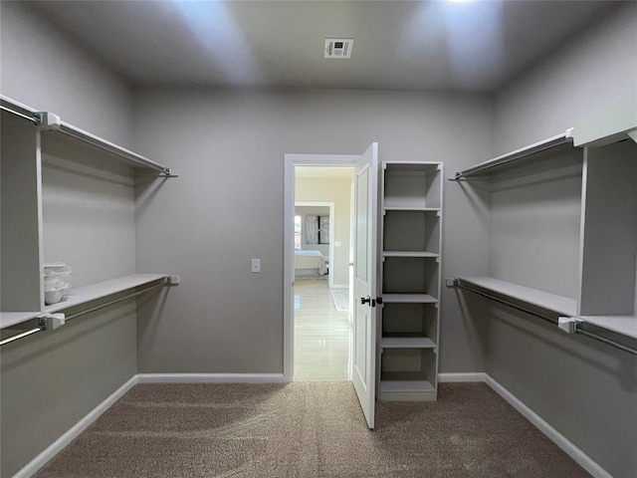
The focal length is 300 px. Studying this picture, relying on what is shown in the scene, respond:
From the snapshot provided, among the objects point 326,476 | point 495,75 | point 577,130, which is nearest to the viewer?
point 577,130

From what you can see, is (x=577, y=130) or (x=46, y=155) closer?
(x=577, y=130)

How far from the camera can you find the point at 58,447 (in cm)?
186

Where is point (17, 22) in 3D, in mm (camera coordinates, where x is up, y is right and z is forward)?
(1172, -1630, 1604)

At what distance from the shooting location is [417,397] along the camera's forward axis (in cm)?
249

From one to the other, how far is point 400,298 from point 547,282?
1036 mm

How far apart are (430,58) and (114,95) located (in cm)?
248

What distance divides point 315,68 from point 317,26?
0.49 m

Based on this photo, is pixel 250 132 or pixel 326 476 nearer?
pixel 326 476

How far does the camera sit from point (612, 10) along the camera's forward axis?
1.64 m

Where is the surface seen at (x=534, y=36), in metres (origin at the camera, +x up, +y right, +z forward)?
(1.30, 1.39, 1.90)

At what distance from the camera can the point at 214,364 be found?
8.92 feet

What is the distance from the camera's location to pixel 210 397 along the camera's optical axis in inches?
97.5

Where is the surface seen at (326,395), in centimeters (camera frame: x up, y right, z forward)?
(-134, 7, 254)

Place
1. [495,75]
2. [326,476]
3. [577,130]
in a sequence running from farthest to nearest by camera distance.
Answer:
1. [495,75]
2. [326,476]
3. [577,130]

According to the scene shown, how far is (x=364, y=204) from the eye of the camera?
2320mm

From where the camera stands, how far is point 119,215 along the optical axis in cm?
246

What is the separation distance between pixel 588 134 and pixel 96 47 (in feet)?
9.90

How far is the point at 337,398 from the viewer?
8.21ft

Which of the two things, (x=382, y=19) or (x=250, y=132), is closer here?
(x=382, y=19)

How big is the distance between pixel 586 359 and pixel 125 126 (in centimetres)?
376

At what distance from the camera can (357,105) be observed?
268 centimetres

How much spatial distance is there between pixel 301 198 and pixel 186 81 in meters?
5.18
